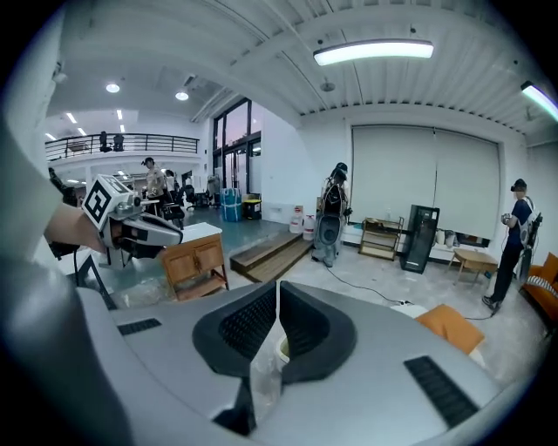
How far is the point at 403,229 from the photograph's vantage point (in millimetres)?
1931

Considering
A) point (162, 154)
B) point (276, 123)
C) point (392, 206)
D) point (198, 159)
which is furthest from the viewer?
point (198, 159)

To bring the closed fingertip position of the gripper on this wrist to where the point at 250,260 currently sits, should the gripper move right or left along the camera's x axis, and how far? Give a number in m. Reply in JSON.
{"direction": "left", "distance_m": 0.393}

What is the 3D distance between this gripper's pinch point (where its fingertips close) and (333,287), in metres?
1.701

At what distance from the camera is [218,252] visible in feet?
4.080

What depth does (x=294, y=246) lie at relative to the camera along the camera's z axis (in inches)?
95.45

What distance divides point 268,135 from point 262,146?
0.365m

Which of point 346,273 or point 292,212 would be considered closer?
point 346,273

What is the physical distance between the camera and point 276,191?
3.449 metres

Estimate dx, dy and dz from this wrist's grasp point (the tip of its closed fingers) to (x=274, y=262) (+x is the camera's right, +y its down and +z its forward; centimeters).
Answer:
(-7.1, 57.3, 178.1)

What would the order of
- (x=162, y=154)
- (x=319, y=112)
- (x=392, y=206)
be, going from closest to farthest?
(x=392, y=206), (x=319, y=112), (x=162, y=154)

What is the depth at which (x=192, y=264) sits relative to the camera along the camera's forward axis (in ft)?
3.387

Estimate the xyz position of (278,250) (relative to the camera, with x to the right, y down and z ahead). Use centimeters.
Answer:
(-1.6, 50.7, 216.8)

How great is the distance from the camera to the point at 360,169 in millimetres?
2348

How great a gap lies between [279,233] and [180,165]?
6.966 meters

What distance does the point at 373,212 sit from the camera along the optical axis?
7.607 ft

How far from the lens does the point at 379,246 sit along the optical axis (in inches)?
84.60

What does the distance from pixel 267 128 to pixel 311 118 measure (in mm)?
1371

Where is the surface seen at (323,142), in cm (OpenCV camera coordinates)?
(95.1, -166.9, 253.3)

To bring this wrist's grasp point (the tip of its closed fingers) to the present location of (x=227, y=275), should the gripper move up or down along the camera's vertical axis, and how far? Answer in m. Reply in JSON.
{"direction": "down", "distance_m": 0.717}

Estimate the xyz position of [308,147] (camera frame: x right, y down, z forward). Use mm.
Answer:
(649, -1642, 2752)

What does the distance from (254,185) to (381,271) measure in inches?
163.07

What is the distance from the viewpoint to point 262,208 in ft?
12.082

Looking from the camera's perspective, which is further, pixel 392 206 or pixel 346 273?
pixel 392 206

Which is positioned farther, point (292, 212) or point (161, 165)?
point (161, 165)

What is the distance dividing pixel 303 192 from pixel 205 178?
5335 millimetres

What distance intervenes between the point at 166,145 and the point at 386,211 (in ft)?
28.153
